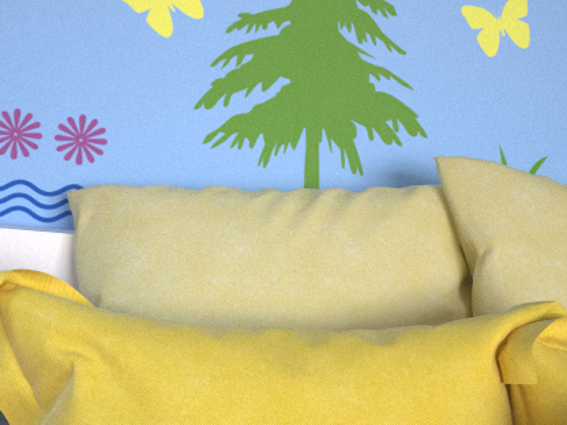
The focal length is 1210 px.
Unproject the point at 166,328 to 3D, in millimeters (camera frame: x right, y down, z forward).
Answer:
(-121, 121, 1249)

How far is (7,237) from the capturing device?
66.3 inches

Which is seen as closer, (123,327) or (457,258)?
(123,327)

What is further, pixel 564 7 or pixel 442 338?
pixel 564 7

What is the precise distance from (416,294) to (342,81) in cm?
42

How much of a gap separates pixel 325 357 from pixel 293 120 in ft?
2.12

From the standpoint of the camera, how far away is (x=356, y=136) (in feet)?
5.96

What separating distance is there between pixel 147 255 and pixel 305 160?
0.37m

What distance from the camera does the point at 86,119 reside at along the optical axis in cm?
177

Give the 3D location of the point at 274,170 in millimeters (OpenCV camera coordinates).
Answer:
(-14, -62, 1808)

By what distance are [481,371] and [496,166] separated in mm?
439

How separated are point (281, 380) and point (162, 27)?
0.75m

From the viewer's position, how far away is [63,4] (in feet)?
5.74

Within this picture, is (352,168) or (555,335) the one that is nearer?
(555,335)

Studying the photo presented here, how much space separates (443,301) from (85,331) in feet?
1.64

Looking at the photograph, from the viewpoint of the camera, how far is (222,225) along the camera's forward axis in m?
1.55

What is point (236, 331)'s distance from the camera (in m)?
1.26

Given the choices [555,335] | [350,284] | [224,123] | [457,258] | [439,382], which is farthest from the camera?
[224,123]

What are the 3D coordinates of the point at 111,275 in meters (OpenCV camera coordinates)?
(-0.22, 0.08, 1.55)

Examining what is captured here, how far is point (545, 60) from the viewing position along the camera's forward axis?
1.84 meters

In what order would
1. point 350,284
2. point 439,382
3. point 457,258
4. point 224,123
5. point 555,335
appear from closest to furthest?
point 439,382
point 555,335
point 350,284
point 457,258
point 224,123

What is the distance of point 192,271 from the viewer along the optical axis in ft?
4.92

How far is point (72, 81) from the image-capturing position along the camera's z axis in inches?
69.3
